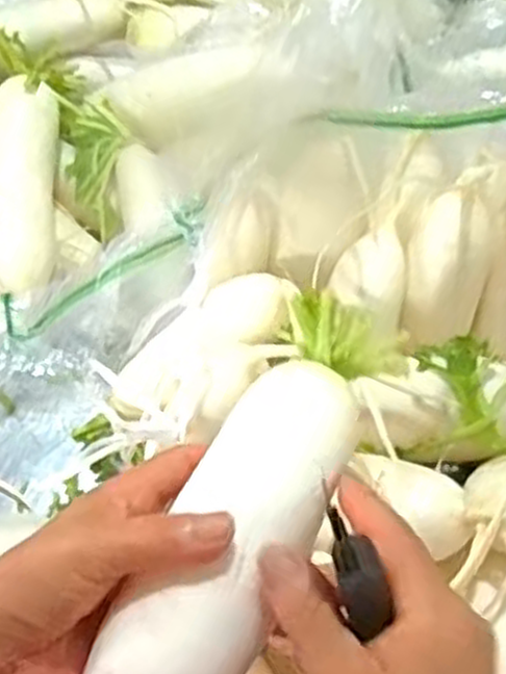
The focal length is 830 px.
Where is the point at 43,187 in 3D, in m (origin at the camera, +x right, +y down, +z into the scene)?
(-0.174, -0.121, 0.698)

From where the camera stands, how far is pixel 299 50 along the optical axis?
25.97 inches

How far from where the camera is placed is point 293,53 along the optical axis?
66.2cm

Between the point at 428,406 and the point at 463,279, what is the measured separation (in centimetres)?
9.4

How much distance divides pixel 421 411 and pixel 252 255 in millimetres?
152

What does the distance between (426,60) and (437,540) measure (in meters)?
0.540

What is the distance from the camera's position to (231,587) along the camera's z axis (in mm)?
295

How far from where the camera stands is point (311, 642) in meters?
0.270

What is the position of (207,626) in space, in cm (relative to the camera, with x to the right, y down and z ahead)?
(-1.7, 10.7, 29.3)

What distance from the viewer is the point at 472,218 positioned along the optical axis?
0.547 meters

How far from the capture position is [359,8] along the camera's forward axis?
639 millimetres

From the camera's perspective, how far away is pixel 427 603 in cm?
27.0

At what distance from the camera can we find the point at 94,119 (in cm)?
74.6

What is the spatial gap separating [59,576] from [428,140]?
1.349 ft

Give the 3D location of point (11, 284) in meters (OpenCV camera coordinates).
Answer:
(-0.194, -0.041, 0.667)

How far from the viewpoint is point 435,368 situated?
504mm

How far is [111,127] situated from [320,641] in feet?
1.862
